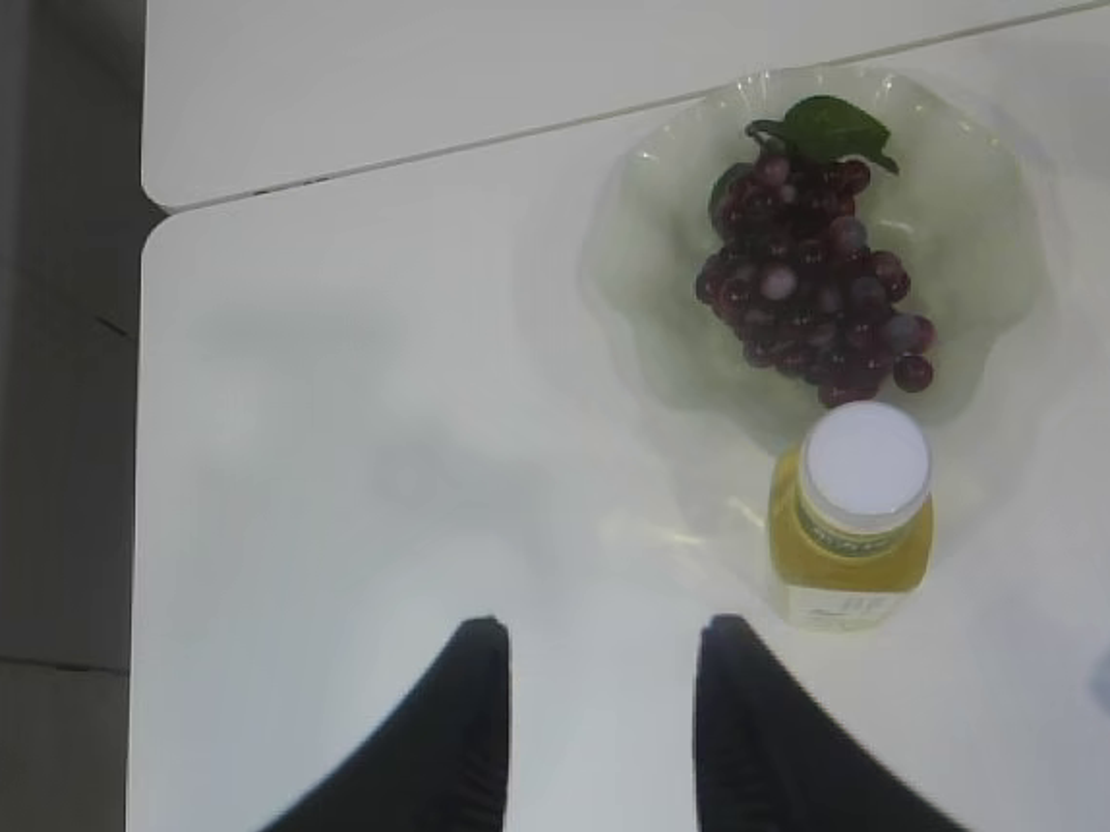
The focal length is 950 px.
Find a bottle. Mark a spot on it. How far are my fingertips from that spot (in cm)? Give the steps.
Where the fingertips would meet: pixel (601, 683), depth ≈ 12.0 cm
Bottle: pixel (849, 521), depth ≈ 30.1 cm
Forward = object depth - fingertip depth = 30.1 - 12.0 = 18.1 cm
Right of the fingertips ≈ 8.2 cm
Down from the fingertips ≈ -0.4 cm
Total distance = √(forward² + right² + down²) = √(18.1² + 8.2² + (-0.4)²) = 19.9 cm
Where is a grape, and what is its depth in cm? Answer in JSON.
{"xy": [915, 372], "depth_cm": 46.8}
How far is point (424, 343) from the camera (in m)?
0.58
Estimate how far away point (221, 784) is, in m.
0.52
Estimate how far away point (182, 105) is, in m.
0.67
